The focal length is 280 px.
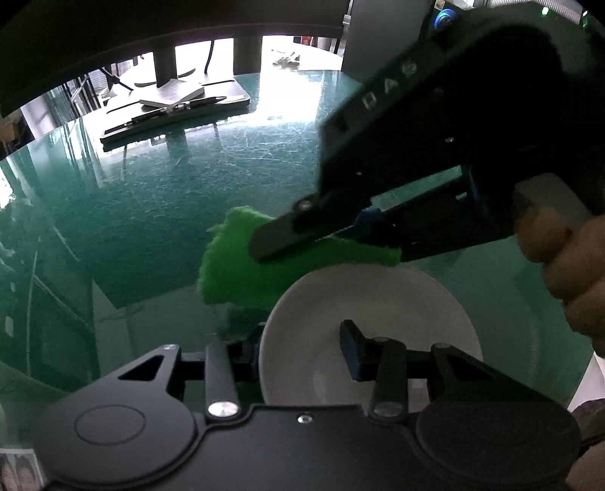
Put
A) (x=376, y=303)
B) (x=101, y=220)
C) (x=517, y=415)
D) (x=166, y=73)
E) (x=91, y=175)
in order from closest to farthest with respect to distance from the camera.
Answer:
(x=517, y=415) < (x=376, y=303) < (x=101, y=220) < (x=91, y=175) < (x=166, y=73)

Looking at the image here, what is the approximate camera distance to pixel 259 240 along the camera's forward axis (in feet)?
0.460

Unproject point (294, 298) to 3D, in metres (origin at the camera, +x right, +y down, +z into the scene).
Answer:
(-0.006, 0.016, 0.122)

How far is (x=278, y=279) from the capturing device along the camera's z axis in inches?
5.72

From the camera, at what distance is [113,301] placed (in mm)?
171

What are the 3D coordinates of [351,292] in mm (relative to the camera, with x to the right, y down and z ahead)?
(21, 15, 135)

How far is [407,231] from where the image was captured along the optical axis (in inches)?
5.38

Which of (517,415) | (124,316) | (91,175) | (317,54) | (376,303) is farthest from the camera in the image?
(317,54)

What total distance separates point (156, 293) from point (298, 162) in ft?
0.627

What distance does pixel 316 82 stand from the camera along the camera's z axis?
44.8cm

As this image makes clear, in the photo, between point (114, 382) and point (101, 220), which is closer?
point (114, 382)

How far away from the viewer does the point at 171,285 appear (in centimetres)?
18.6

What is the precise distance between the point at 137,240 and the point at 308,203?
16.7cm

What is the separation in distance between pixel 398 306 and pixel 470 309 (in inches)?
4.56

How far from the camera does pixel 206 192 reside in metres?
0.244

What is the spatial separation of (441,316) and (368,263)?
48mm

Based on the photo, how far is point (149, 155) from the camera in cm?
27.1

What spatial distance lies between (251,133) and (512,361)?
14.39 inches

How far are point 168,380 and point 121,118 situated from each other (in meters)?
0.412

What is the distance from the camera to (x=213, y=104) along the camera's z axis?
33.3cm

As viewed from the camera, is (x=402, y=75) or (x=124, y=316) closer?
(x=402, y=75)

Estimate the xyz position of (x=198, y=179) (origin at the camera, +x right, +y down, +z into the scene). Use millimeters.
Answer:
(-107, -80, 254)

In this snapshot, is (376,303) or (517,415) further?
(376,303)
